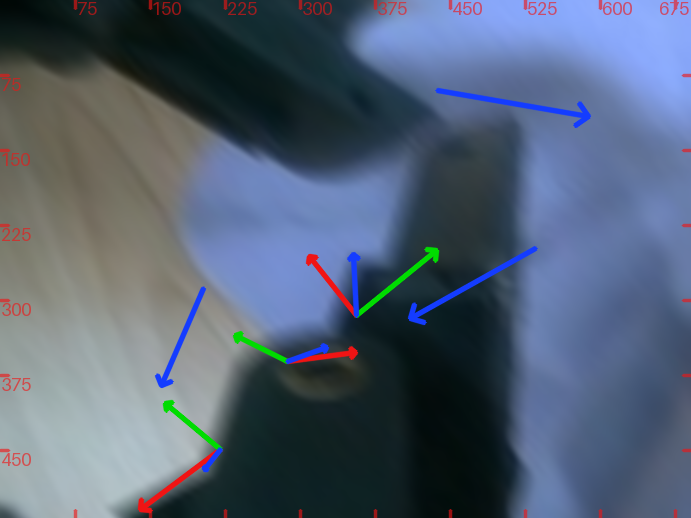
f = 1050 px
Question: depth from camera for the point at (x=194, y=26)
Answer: 0.136 m

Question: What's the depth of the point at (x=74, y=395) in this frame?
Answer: 0.206 m

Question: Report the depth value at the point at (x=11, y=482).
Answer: 0.203 m

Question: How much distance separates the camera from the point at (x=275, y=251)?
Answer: 0.191 m

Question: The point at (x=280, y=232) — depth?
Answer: 0.190 m

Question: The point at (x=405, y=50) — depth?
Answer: 0.133 m

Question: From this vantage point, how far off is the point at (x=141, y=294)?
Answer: 0.209 m

